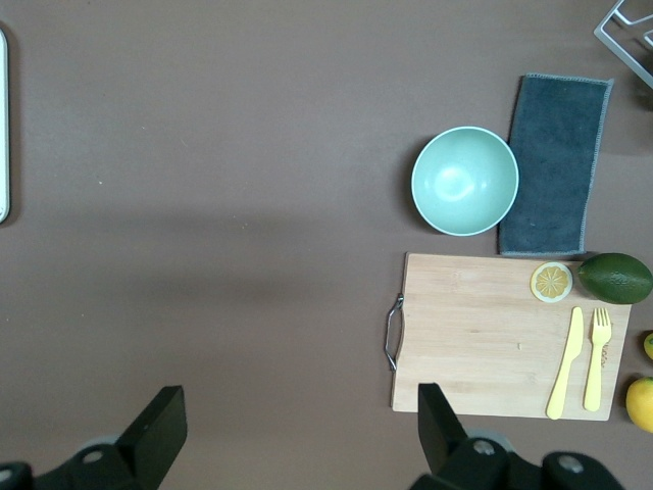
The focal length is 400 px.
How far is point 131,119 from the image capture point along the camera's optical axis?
513 mm

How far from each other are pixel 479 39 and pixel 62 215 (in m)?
0.600

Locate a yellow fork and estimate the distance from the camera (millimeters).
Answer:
(596, 357), 567 millimeters

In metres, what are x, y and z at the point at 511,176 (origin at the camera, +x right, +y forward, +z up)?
(0.226, 0.487, 0.087)

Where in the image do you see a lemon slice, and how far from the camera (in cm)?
(552,282), 54.6 cm

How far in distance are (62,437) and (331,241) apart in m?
0.500

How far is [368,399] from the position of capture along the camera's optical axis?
1.915 ft

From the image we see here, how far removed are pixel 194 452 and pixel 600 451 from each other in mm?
622

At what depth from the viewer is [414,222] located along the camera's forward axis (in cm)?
54.3

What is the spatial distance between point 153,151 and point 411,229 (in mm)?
362

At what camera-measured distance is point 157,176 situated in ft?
1.725

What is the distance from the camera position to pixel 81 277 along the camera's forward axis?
547mm

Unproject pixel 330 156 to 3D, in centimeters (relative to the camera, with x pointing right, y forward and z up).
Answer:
(0.2, 52.6, 12.0)

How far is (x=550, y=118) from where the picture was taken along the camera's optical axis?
518 mm

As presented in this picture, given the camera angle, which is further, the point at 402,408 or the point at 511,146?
the point at 402,408

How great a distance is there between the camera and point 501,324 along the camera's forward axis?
55.7 cm

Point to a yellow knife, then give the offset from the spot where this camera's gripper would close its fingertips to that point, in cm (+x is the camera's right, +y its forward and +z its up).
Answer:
(563, 364), offset (35.2, 40.4, -11.2)

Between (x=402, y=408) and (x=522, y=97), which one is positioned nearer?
(x=522, y=97)

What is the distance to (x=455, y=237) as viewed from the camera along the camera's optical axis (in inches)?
21.55
